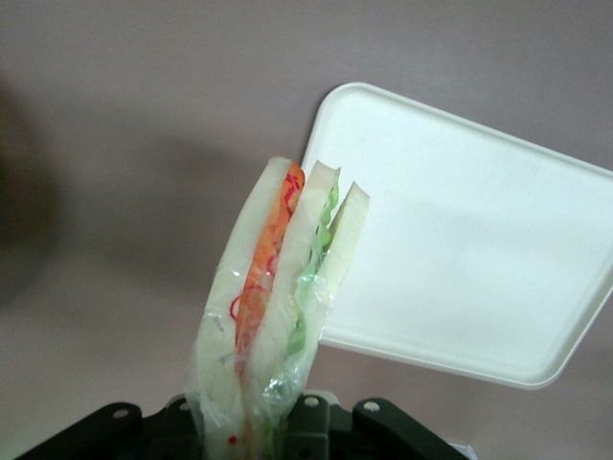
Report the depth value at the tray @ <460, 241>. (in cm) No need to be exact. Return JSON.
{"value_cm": 40}
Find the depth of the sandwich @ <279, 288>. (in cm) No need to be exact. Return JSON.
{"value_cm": 11}
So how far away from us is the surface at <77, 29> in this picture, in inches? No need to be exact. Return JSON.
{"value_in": 12}
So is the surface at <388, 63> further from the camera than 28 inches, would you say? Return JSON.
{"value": false}
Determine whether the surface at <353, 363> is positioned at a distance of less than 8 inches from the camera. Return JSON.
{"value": false}
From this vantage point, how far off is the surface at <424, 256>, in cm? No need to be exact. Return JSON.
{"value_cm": 40}
